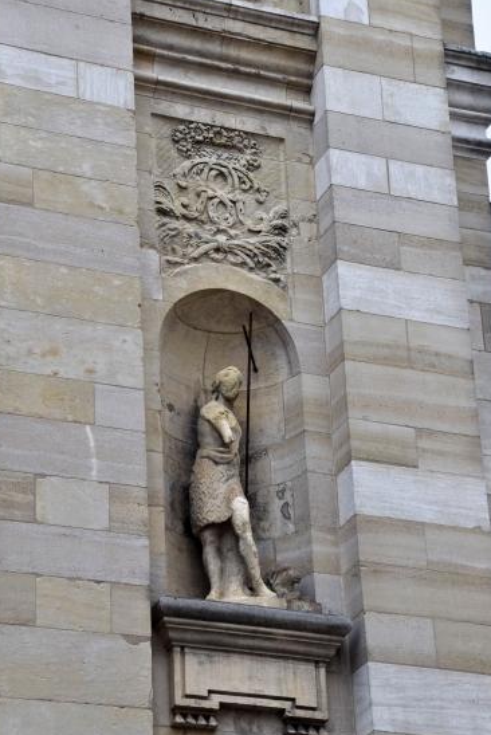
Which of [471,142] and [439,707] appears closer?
[439,707]

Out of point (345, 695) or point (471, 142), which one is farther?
point (471, 142)

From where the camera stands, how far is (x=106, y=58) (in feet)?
64.2

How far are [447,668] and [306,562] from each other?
148 cm

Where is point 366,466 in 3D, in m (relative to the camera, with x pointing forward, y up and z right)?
(18.89, -0.81, 1.00)

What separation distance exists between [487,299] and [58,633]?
598 cm

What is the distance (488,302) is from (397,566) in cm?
344

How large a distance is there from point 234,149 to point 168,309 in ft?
6.12

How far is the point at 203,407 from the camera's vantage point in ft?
63.7

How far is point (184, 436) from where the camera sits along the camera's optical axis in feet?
63.8

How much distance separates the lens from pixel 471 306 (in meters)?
20.9

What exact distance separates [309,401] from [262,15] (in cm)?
372

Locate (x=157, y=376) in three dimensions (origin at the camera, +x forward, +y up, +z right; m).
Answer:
(19.00, -0.07, -0.72)

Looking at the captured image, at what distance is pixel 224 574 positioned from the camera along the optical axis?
18.7 metres

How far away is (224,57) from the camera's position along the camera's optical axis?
20.6 metres

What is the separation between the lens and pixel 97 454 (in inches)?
705

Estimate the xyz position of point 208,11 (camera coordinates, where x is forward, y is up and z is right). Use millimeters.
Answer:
(20528, 3177, -329)

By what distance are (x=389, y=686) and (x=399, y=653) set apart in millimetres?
299

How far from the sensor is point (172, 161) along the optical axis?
20022 mm

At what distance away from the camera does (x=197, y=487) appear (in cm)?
1895
